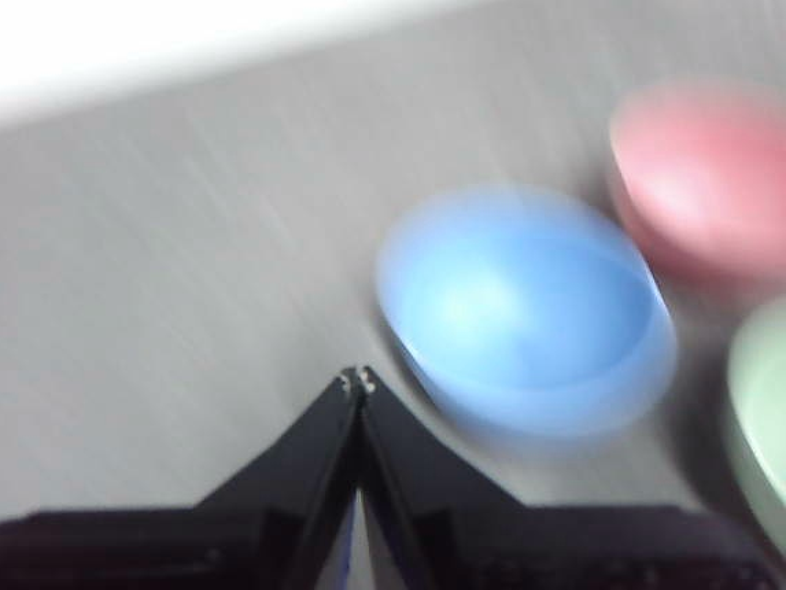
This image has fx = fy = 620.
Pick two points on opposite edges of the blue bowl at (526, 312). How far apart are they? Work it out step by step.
True size ≈ 15.3 cm
Edges: (384, 312), (667, 312)
Apparent size = 667 - 384 = 283 px
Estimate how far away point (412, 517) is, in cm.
7.5
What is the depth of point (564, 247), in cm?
39.9
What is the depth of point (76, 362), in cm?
43.6
